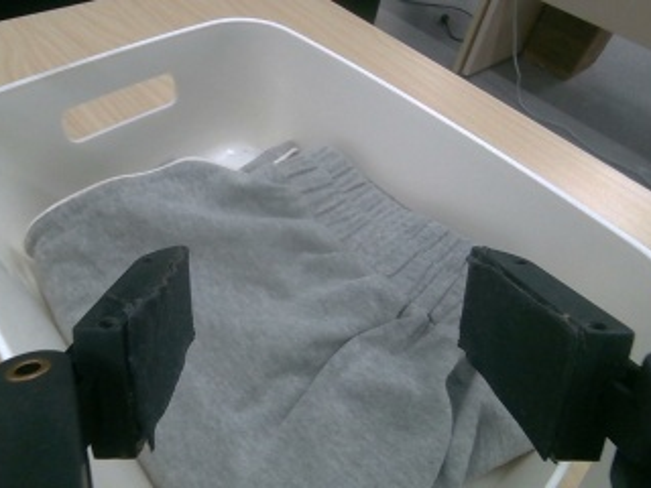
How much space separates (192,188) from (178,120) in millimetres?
68

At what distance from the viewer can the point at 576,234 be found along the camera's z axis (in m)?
0.200

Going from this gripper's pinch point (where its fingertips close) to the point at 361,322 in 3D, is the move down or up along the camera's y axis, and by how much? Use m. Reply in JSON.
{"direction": "down", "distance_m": 0.030}

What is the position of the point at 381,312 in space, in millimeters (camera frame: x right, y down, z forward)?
(26, 32, 211)

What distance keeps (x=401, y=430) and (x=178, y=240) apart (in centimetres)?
13.9

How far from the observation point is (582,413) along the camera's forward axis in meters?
0.070

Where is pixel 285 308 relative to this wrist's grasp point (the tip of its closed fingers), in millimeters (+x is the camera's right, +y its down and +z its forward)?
(-19, 25, 106)

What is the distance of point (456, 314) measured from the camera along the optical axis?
0.202m

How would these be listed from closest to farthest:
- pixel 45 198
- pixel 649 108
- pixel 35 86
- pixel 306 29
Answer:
1. pixel 35 86
2. pixel 45 198
3. pixel 306 29
4. pixel 649 108

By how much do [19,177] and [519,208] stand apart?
0.828 feet

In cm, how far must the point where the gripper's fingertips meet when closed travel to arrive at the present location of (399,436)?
11.4

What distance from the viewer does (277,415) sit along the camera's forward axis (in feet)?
0.625

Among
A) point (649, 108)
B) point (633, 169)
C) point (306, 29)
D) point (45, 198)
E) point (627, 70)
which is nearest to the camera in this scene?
point (45, 198)

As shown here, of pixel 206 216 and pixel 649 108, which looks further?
pixel 649 108

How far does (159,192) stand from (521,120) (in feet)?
1.081

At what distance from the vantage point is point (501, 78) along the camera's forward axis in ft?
5.986

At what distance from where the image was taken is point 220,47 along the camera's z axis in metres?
0.268

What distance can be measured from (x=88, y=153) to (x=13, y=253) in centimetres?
6.8

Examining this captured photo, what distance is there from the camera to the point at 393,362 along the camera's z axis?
7.95 inches

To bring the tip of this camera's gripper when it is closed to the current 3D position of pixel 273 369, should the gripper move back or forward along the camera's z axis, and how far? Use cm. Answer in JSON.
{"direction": "forward", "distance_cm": 8.5}

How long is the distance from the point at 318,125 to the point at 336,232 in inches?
3.29

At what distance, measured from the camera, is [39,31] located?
0.398 m

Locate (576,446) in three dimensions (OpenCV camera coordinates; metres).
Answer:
(0.039, 0.032, 0.072)

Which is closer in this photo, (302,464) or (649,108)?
(302,464)

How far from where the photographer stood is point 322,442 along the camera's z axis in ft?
0.589

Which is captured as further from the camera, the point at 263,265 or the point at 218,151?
the point at 218,151

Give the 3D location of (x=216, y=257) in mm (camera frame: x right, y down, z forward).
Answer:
(-56, 7, 224)
